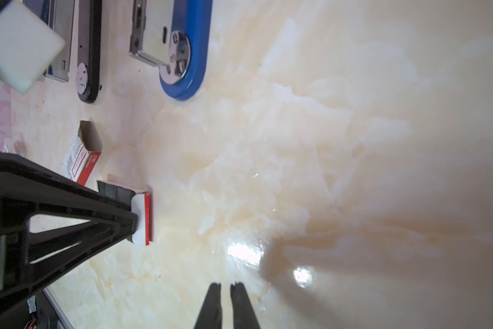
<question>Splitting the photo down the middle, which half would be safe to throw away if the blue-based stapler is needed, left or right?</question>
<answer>right</answer>
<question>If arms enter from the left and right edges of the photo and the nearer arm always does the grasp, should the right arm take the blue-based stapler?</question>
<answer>no</answer>
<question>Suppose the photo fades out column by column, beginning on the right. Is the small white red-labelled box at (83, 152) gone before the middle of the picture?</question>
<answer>no</answer>
